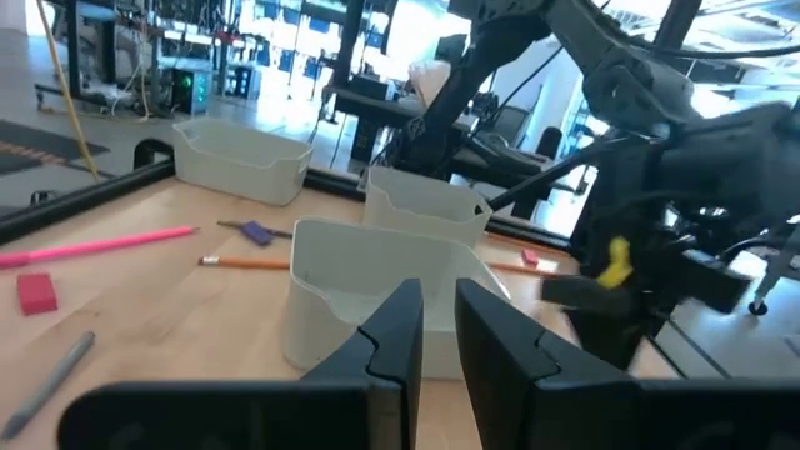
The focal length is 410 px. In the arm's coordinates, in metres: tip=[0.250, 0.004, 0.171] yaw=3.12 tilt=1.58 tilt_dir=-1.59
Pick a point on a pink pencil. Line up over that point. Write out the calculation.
Pink pencil: at (13, 260)
Where the gripper would land: below the image
Gap right in the image ≈ -0.316 m
Gap up in the image ≈ 0.222 m
Image right, in the arm's axes = (cos(yaw), sin(yaw)) = (cos(3.12), sin(3.12)) = (-1.000, 0.022)
Image up, in the arm's axes = (-sin(yaw), cos(yaw)) = (-0.022, -1.000)
Move = gap right · image right + gap up · image up = -0.316 · (-1.000, 0.022) + 0.222 · (-0.022, -1.000) = (0.311, -0.229) m
Target = tip + move = (0.250, 0.004) + (0.311, -0.229) = (0.561, -0.225) m
Distance to move = √(0.311² + (-0.229)²) = 0.386 m
Already lined up (within 0.02 m)? 0.386 ≥ 0.02, so no
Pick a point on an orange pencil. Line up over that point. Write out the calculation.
Orange pencil: at (240, 263)
Where the gripper would land: below the image
Gap right in the image ≈ -0.152 m
Gap up in the image ≈ 0.313 m
Image right, in the arm's axes = (cos(yaw), sin(yaw)) = (cos(3.12), sin(3.12)) = (-1.000, 0.022)
Image up, in the arm's axes = (-sin(yaw), cos(yaw)) = (-0.022, -1.000)
Move = gap right · image right + gap up · image up = -0.152 · (-1.000, 0.022) + 0.313 · (-0.022, -1.000) = (0.145, -0.316) m
Target = tip + move = (0.250, 0.004) + (0.145, -0.316) = (0.395, -0.312) m
Distance to move = √(0.145² + (-0.316)²) = 0.348 m
Already lined up (within 0.02 m)? 0.348 ≥ 0.02, so no
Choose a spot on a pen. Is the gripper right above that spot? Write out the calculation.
Pen: at (29, 408)
Where the gripper would land: below the image
Gap right in the image ≈ -0.193 m
Gap up in the image ≈ 0.093 m
Image right, in the arm's axes = (cos(yaw), sin(yaw)) = (cos(3.12), sin(3.12)) = (-1.000, 0.022)
Image up, in the arm's axes = (-sin(yaw), cos(yaw)) = (-0.022, -1.000)
Move = gap right · image right + gap up · image up = -0.193 · (-1.000, 0.022) + 0.093 · (-0.022, -1.000) = (0.191, -0.097) m
Target = tip + move = (0.250, 0.004) + (0.191, -0.097) = (0.441, -0.093) m
Distance to move = √(0.191² + (-0.097)²) = 0.214 m
Lined up (within 0.02 m)? 0.214 ≥ 0.02, so no
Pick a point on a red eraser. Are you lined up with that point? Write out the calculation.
Red eraser: at (34, 283)
Where the gripper would land: below the image
Gap right in the image ≈ -0.279 m
Gap up in the image ≈ 0.199 m
Image right, in the arm's axes = (cos(yaw), sin(yaw)) = (cos(3.12), sin(3.12)) = (-1.000, 0.022)
Image up, in the arm's axes = (-sin(yaw), cos(yaw)) = (-0.022, -1.000)
Move = gap right · image right + gap up · image up = -0.279 · (-1.000, 0.022) + 0.199 · (-0.022, -1.000) = (0.275, -0.205) m
Target = tip + move = (0.250, 0.004) + (0.275, -0.205) = (0.525, -0.201) m
Distance to move = √(0.275² + (-0.205)²) = 0.343 m
Lined up (within 0.02 m)? 0.343 ≥ 0.02, so no
